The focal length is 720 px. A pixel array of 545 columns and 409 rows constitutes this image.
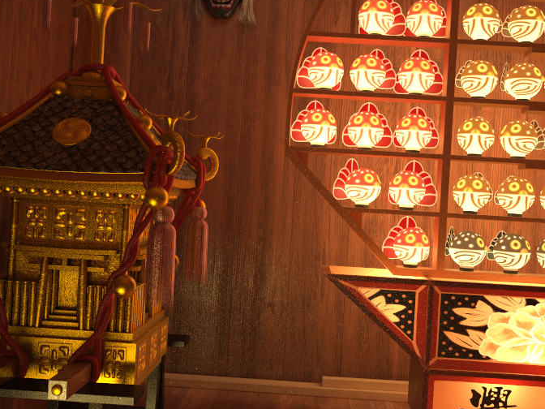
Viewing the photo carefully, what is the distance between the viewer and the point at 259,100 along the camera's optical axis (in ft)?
11.0

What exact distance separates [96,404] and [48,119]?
681 millimetres

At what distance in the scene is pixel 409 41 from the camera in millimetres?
2713

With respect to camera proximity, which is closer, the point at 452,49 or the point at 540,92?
the point at 452,49

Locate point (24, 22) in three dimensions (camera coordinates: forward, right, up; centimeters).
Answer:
(216, -74, 54)

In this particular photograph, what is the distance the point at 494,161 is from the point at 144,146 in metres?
1.52

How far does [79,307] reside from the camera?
1.71 metres

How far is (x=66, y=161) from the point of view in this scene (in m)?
1.65

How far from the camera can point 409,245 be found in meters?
2.70

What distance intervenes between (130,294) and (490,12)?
1.82 metres

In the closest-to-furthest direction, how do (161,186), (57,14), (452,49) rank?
(161,186)
(57,14)
(452,49)

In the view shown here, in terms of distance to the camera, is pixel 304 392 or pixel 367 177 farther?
pixel 304 392

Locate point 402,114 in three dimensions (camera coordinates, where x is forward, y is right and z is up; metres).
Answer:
(3.33, 0.61, 0.42)

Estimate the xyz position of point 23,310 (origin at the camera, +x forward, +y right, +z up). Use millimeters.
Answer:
(1720, -589, -250)

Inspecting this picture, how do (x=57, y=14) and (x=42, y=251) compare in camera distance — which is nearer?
(x=42, y=251)

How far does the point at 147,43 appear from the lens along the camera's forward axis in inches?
77.3

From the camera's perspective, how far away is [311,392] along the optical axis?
10.6ft

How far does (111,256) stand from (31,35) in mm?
874

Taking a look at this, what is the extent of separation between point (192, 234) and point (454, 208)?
1.64 meters

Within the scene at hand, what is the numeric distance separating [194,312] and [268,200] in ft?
2.06

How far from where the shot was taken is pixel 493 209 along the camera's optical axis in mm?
3306

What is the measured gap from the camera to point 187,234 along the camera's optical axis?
210cm

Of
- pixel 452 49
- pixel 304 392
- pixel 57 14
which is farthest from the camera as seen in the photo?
pixel 304 392
